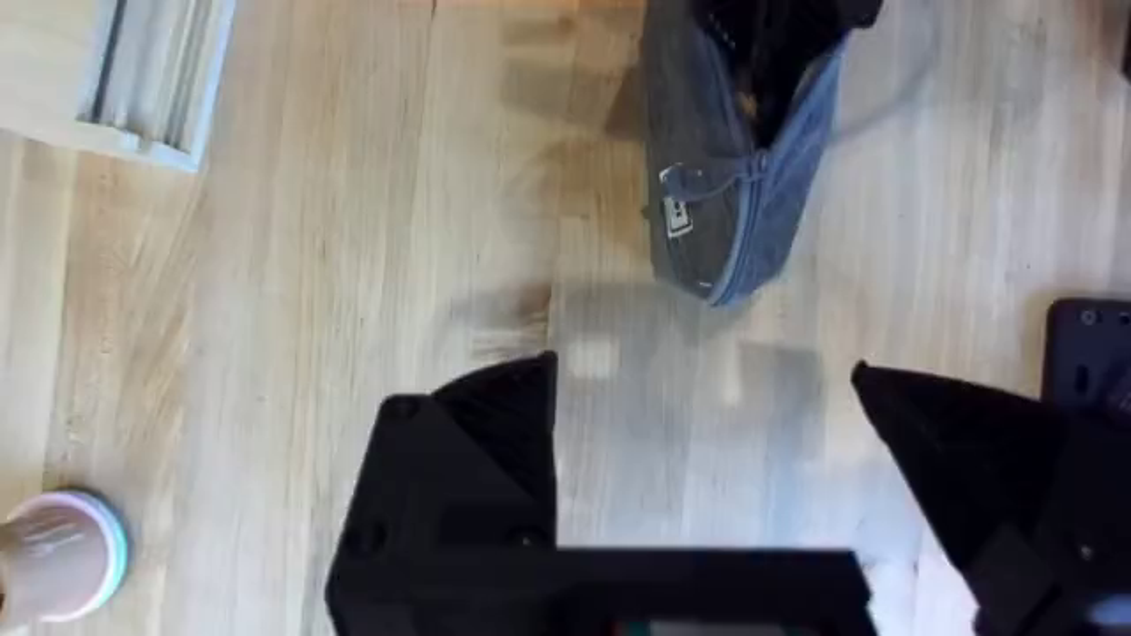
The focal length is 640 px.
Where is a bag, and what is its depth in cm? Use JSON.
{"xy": [728, 184], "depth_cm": 30.2}
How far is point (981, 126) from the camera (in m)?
0.377
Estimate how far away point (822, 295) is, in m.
0.384
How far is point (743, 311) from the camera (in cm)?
38.8
